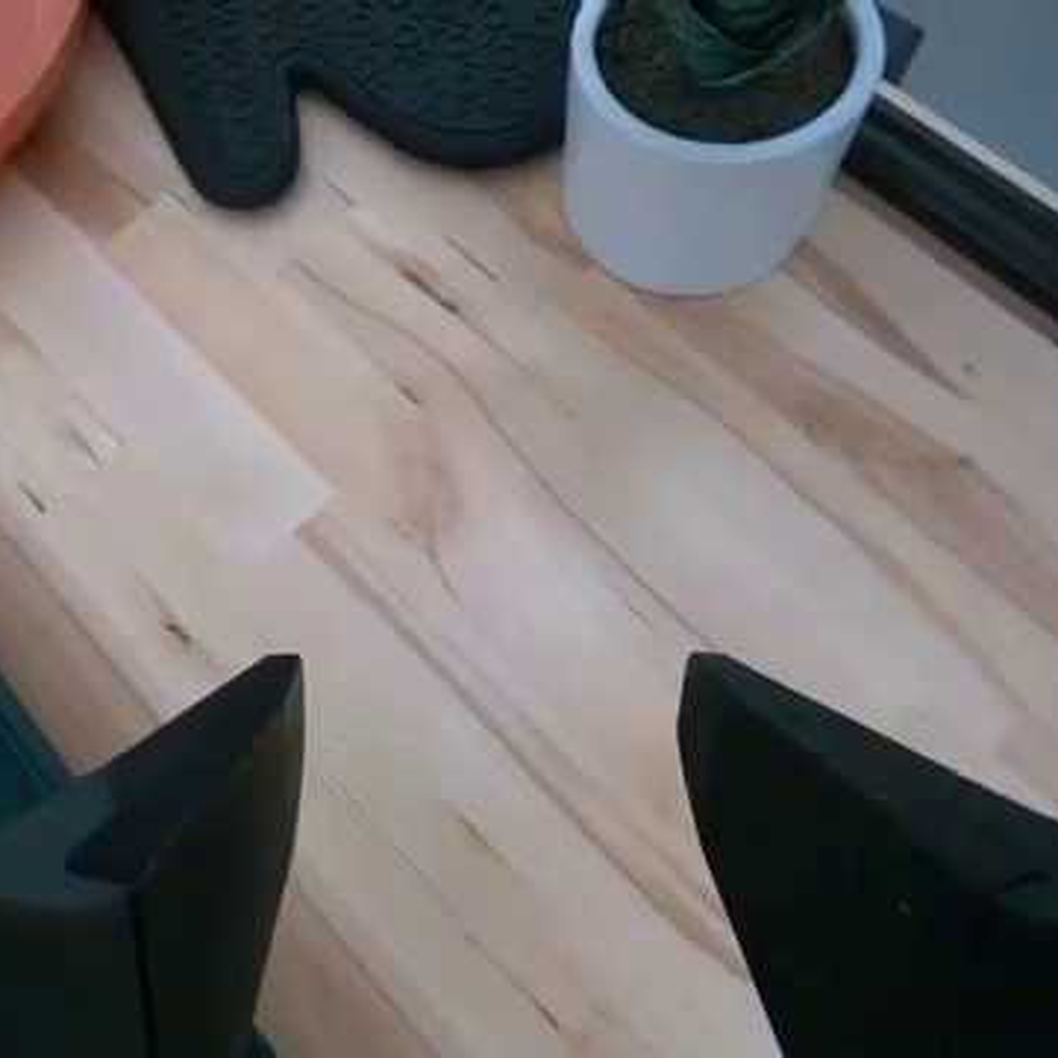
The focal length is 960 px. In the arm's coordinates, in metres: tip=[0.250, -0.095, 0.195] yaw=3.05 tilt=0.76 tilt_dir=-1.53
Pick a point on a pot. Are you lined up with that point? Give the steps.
Pot: pixel (692, 210)
Going straight down, the gripper lands at: (516, 841)
Offset right in the image ~ 0.067 m
Offset up in the image ~ 0.191 m
Image right, in the arm's axes = (cos(yaw), sin(yaw)) = (cos(3.05), sin(3.05)) = (-0.996, 0.091)
Image up, in the arm's axes = (-sin(yaw), cos(yaw)) = (-0.091, -0.996)
Move = offset right * image right + offset up * image up = 0.067 * (-0.996, 0.091) + 0.191 * (-0.091, -0.996) = (-0.084, -0.184) m
Goal = tip + move = (0.250, -0.095) + (-0.084, -0.184) = (0.166, -0.279) m
Distance to move = sqrt((-0.084)**2 + (-0.184)**2) = 0.202 m
Lined up (within 0.02 m)? 0.202 >= 0.02, so no
